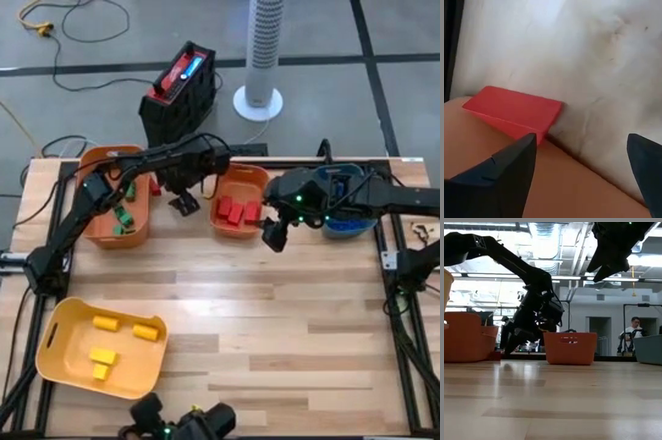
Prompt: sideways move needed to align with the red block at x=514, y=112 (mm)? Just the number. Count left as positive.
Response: 43

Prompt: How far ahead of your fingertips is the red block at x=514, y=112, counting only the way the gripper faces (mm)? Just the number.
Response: 26

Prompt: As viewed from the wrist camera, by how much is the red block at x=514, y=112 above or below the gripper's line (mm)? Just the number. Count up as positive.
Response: 10

